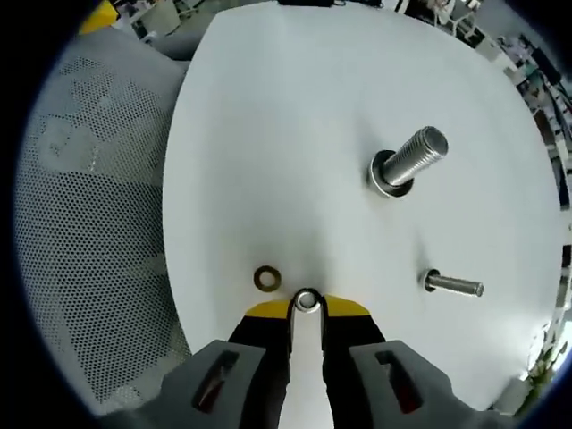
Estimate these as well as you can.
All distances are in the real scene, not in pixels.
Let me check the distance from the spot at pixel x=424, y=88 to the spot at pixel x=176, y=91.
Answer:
308 millimetres
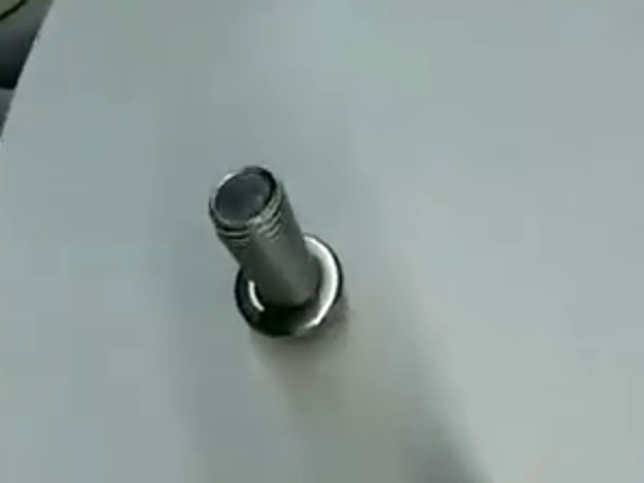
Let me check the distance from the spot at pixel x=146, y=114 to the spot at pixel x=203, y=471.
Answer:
177 millimetres
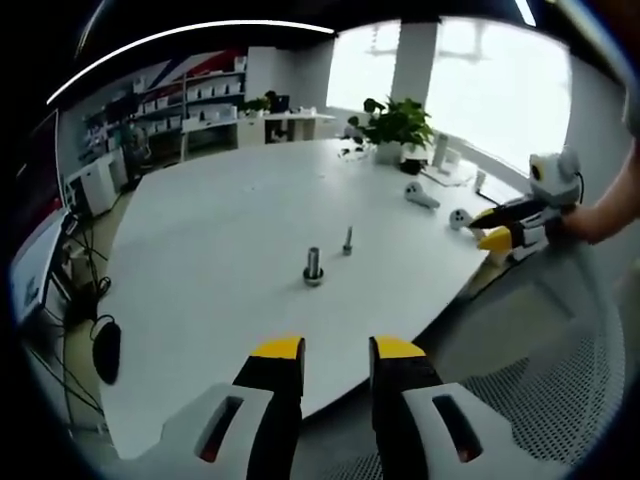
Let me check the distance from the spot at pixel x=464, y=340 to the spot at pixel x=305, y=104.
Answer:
5234 millimetres
